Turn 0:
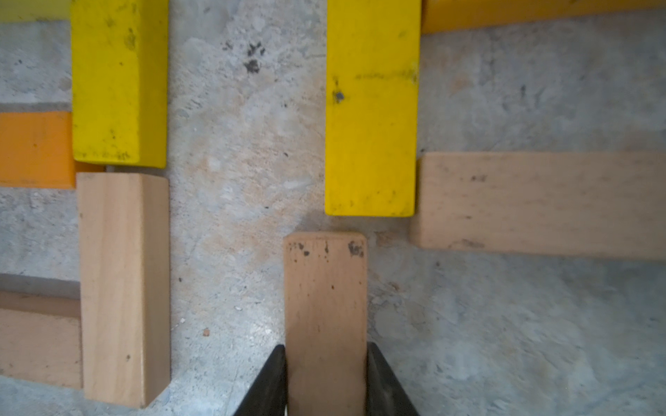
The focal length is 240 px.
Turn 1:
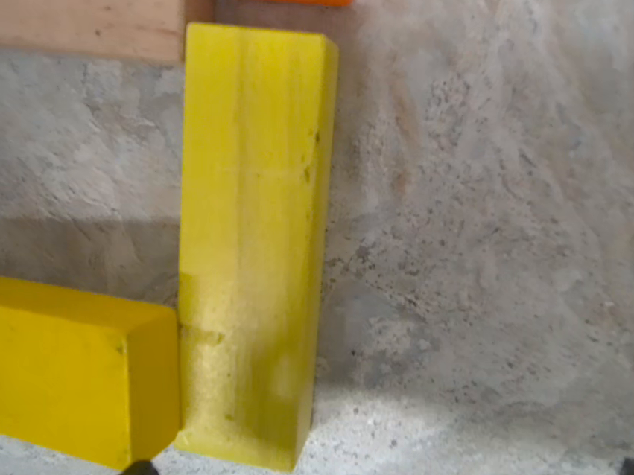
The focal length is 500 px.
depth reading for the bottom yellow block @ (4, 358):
4.9 inches
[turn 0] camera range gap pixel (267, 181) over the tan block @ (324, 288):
0.8 inches
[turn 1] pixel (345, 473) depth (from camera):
5.3 inches
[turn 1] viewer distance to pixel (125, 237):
5.4 inches
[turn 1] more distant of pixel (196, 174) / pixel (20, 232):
pixel (20, 232)
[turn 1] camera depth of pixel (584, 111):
4.0 inches
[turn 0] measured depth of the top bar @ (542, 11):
3.3 inches
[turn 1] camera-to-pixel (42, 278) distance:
5.7 inches
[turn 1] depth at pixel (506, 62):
4.1 inches
